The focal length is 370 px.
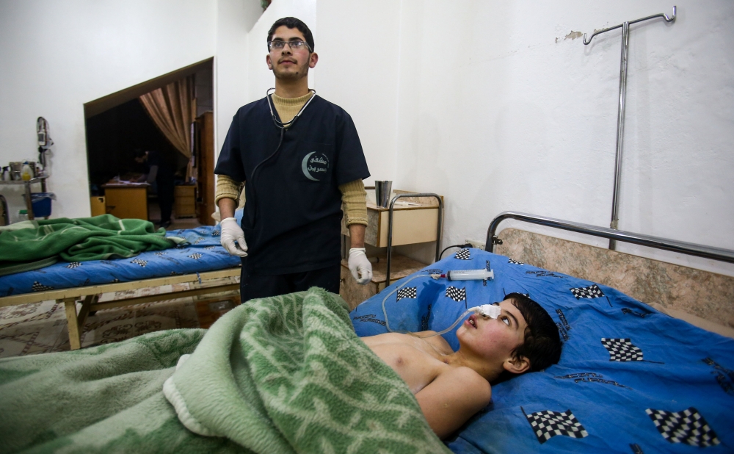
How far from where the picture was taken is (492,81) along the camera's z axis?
2172 mm

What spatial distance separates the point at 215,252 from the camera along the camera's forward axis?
2.40 meters

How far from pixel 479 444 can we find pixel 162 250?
228 cm

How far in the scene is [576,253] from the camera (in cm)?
166

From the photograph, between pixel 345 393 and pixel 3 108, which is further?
pixel 3 108

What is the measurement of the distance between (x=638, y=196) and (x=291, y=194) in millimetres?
1453

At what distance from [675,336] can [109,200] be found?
6.45 m

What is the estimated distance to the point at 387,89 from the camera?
9.64 feet

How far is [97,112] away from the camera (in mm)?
4254

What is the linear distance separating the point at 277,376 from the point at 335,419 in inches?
5.9

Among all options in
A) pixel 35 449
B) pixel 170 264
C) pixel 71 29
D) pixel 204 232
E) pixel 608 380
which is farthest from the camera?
pixel 71 29

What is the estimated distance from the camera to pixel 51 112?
3.62 metres

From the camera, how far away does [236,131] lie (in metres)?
1.63

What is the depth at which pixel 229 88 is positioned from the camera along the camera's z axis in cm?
418

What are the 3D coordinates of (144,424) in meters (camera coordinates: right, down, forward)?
(-0.41, 0.36, 0.68)

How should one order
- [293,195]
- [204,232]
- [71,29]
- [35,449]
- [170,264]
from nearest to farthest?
[35,449] < [293,195] < [170,264] < [204,232] < [71,29]

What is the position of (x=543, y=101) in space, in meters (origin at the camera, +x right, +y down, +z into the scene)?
(0.91, -0.65, 1.89)

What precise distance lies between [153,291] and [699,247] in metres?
3.77

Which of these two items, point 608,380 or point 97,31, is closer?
point 608,380

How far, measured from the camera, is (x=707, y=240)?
134cm

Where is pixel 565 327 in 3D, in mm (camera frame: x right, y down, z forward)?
(701, 354, 1295)

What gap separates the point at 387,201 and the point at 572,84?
1.16 m
